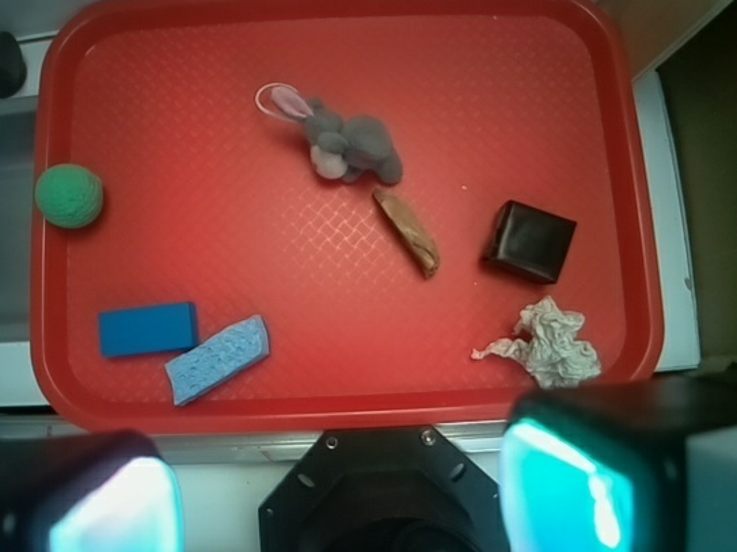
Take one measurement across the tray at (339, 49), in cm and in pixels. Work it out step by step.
Physical span ≈ 40.7 cm
Edge pixels: (33, 217), (646, 194)
Span in pixels = √((646 − 33)² + (217 − 194)²) = 613 px
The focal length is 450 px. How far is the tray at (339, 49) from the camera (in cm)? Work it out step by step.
Depth = focal length × physical span / span in pixels = 450 × 40.7 / 613 = 29.9 cm
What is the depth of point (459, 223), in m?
0.297
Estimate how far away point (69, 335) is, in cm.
29.0
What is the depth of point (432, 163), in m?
0.301
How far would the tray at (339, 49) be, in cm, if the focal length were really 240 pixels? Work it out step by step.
Depth = focal length × physical span / span in pixels = 240 × 40.7 / 613 = 15.9 cm
